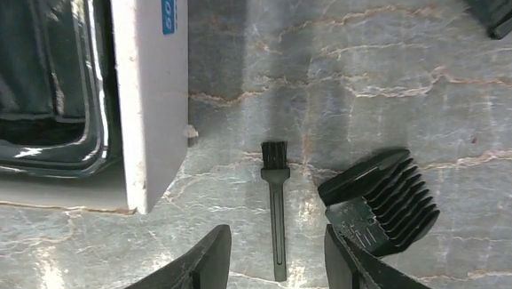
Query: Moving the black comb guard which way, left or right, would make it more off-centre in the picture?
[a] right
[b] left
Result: [a]
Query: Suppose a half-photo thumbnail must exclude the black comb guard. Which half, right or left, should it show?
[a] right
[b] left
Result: [b]
